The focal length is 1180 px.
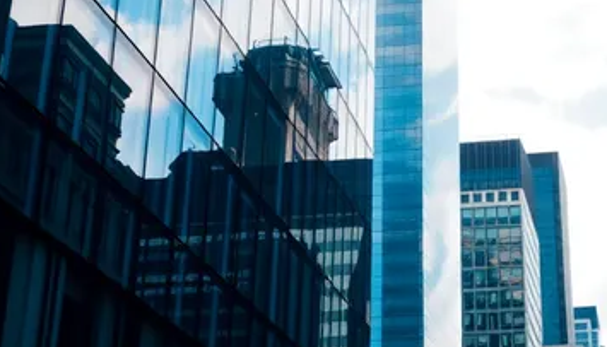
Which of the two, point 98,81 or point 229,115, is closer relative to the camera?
point 98,81

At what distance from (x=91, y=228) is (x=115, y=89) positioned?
2695 mm

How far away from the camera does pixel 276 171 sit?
30782mm

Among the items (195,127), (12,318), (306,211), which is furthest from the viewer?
(306,211)

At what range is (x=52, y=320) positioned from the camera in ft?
61.2

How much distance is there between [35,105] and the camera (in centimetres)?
1834

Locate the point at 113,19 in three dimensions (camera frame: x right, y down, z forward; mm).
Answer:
(-3351, -2746, 21441)

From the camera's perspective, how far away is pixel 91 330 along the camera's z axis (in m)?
20.0

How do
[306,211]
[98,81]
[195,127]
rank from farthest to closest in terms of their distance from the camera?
1. [306,211]
2. [195,127]
3. [98,81]

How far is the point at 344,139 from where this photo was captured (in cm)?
3846

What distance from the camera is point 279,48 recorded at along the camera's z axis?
31840 mm

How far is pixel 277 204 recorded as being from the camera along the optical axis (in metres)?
30.8

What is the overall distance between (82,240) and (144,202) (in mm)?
2613

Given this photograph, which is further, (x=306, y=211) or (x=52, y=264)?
(x=306, y=211)

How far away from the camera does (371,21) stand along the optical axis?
149 ft

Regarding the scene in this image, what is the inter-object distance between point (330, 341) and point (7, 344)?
18528 mm

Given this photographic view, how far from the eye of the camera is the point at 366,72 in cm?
4365

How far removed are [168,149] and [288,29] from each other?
1012cm

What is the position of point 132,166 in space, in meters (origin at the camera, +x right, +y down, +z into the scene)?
(-3.07, -0.13, 21.94)

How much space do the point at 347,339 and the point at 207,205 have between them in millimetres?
12971

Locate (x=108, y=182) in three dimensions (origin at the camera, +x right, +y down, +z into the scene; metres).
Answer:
(-3.33, 0.14, 20.92)

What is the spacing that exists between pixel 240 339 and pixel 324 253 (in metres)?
7.97

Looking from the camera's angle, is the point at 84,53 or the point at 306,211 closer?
the point at 84,53
